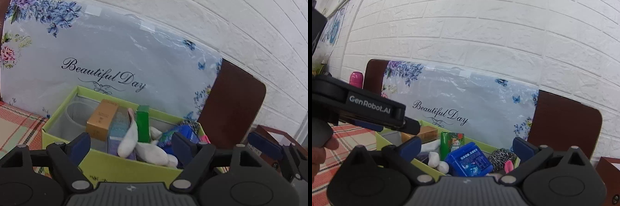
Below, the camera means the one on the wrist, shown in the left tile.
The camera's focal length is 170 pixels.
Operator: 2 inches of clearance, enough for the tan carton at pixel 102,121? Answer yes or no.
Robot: yes
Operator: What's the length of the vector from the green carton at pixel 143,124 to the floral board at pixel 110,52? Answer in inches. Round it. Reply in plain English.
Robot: Between the green carton at pixel 143,124 and the floral board at pixel 110,52, the distance is 6 inches.
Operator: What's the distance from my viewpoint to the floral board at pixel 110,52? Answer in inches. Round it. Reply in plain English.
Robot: In camera coordinates, the floral board at pixel 110,52 has a depth of 13 inches.
